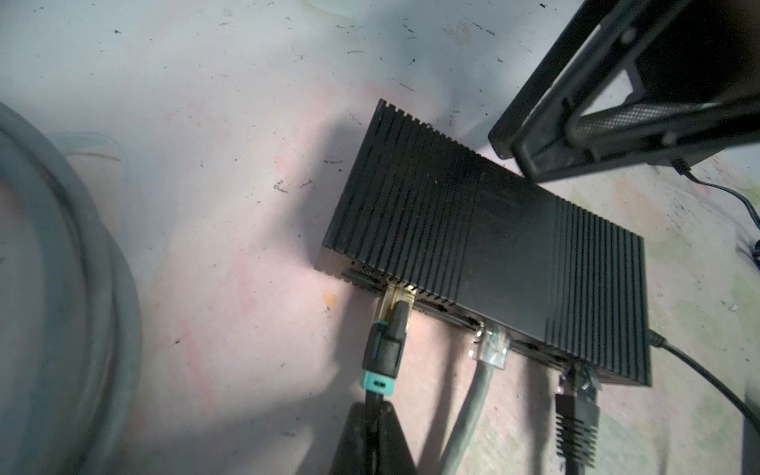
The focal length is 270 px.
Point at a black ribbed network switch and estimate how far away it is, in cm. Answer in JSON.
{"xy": [444, 225], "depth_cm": 10.9}
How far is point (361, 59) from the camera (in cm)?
17.1
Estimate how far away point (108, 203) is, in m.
0.103
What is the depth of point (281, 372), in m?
0.099
